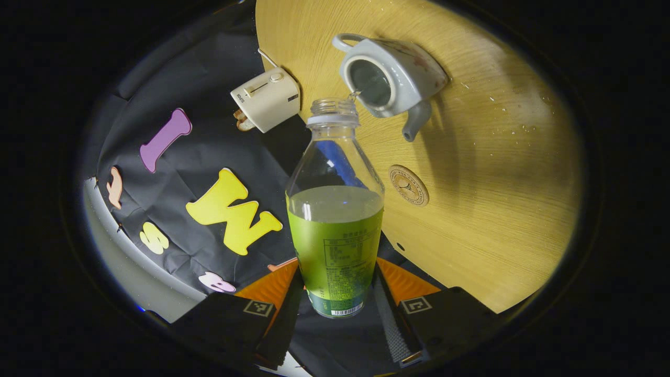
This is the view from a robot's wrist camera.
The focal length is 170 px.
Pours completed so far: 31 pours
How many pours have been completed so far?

31 pours

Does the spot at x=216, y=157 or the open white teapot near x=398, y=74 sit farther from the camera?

the spot at x=216, y=157

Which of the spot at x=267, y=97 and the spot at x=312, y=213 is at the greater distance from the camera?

the spot at x=267, y=97

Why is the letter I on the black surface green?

It isn't green; it's purple.

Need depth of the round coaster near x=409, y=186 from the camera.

33.1 cm

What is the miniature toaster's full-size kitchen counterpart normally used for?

It is used for browning slices of bread.

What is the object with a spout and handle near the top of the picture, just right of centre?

It is a pale teapot with its lid off.

